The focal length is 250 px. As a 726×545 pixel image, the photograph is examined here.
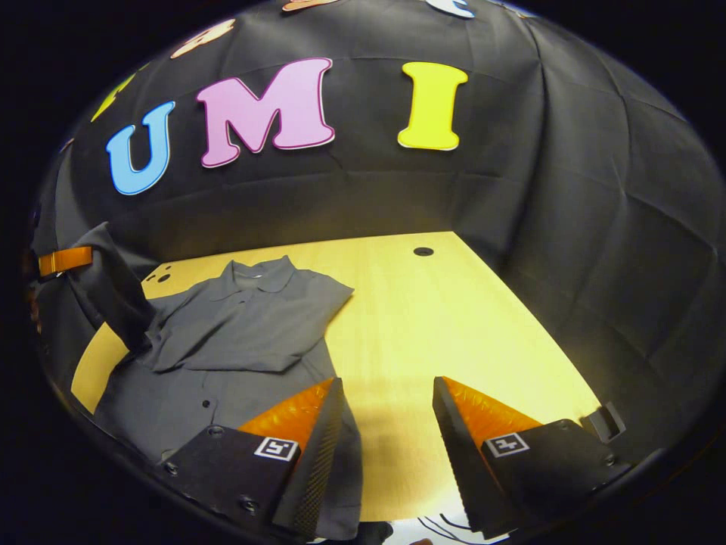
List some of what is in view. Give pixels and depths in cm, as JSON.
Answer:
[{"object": "yellow wooden table", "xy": [439, 318], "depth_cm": 39.3}, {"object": "grey collared shirt", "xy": [228, 333], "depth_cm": 36.2}]

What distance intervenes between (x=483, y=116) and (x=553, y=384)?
2.246ft

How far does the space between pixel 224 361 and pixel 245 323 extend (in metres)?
0.090

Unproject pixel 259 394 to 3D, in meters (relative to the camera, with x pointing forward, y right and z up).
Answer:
(0.263, -0.141, -0.181)

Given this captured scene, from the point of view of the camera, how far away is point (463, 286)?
472 mm

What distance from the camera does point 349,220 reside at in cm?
68.4

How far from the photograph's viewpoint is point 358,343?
0.359 meters

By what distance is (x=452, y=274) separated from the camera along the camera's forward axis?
0.519 metres

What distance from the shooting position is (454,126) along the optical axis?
47.7cm

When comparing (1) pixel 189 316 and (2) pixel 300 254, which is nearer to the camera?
(1) pixel 189 316

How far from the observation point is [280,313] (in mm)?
372

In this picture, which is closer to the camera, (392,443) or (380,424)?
(392,443)

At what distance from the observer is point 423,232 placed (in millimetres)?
735

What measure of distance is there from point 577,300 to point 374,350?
1.991 feet

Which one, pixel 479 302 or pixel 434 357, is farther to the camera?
pixel 479 302

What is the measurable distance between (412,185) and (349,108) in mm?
290

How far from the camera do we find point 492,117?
45.0cm

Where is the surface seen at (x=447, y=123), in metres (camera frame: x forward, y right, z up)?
(0.469, 0.200, 0.425)
